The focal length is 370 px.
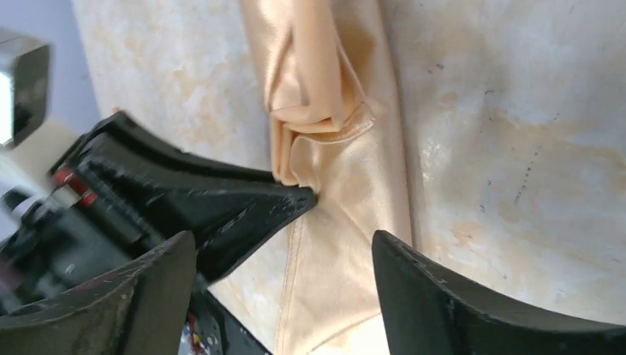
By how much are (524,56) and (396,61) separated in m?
0.051

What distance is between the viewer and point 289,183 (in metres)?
0.207

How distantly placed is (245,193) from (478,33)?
0.130 metres

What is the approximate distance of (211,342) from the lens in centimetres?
44.1

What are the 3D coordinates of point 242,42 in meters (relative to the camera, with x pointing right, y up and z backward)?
(-0.047, 0.089, -0.244)

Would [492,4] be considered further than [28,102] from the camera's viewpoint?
No

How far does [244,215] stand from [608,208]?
158 mm

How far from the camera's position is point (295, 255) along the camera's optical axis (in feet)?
0.761

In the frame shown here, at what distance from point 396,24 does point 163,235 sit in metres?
0.150

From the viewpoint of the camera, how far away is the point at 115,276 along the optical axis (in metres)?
0.093

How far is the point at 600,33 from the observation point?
0.375ft

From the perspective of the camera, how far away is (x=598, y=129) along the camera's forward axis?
121 mm

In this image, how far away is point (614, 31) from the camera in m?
0.112

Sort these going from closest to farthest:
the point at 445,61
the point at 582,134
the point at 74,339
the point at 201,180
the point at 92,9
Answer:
1. the point at 74,339
2. the point at 582,134
3. the point at 445,61
4. the point at 201,180
5. the point at 92,9

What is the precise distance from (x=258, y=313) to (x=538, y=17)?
314mm

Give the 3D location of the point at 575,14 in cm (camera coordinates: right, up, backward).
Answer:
(8.0, 5.0, -11.7)

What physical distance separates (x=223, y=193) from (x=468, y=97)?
125mm

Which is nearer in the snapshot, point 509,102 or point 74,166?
point 509,102

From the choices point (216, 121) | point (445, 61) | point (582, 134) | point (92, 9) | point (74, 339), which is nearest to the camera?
point (74, 339)

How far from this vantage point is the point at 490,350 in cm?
6.4

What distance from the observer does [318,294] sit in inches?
8.45

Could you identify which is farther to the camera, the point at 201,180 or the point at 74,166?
the point at 201,180

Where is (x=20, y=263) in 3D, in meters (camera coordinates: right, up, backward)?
(-0.153, -0.045, -0.183)
